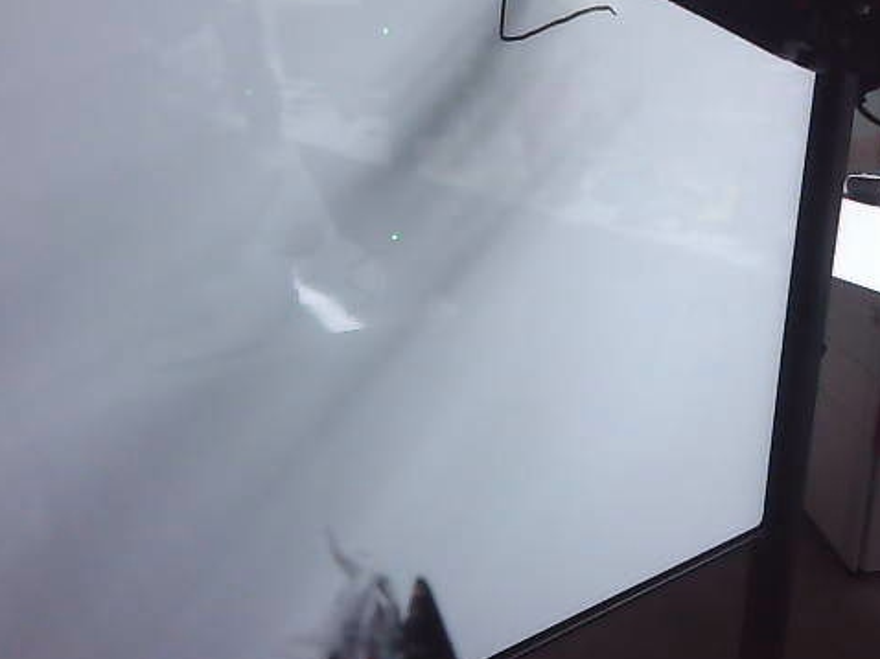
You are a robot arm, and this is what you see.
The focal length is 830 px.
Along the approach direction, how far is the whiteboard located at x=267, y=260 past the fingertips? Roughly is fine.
33 cm
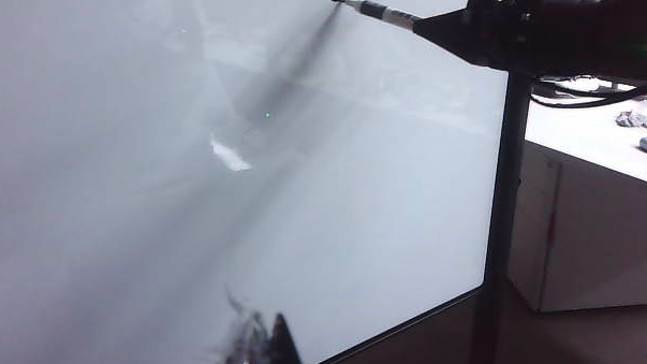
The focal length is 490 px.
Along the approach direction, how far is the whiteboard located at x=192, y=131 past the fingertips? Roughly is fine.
33 cm
